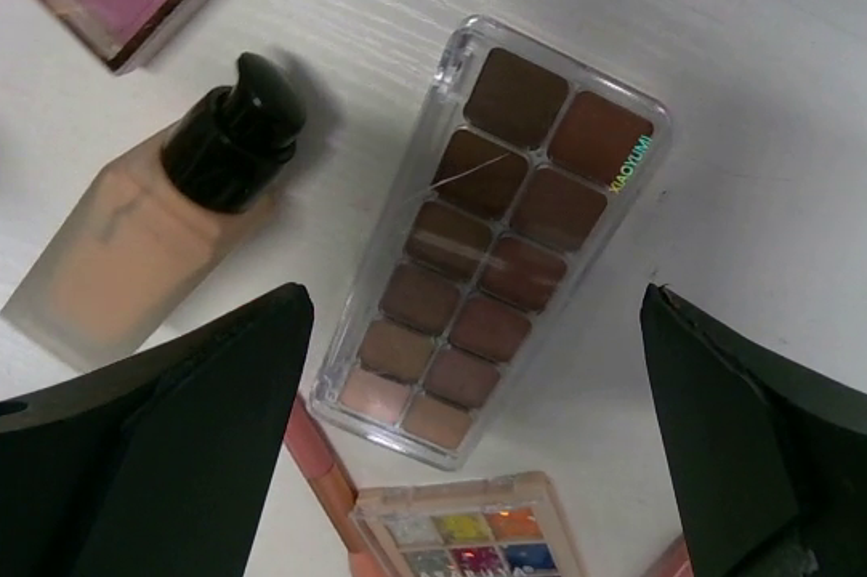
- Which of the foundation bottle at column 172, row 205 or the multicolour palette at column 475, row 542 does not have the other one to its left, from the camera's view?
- The foundation bottle
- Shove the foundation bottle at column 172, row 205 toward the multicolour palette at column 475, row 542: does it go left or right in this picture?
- Right
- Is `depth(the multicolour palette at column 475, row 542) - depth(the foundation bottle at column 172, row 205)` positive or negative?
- Positive
